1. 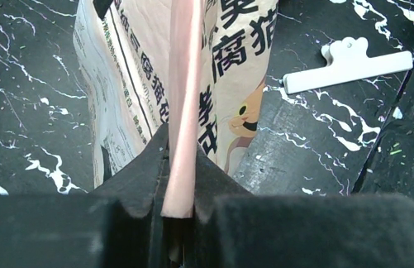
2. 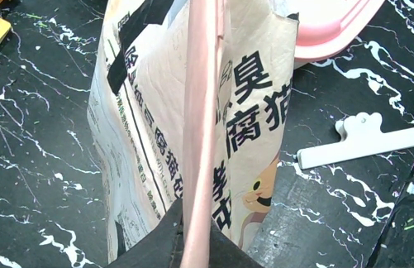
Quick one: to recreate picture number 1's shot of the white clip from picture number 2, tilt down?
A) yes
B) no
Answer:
A)
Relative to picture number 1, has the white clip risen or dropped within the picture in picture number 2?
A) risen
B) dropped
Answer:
B)
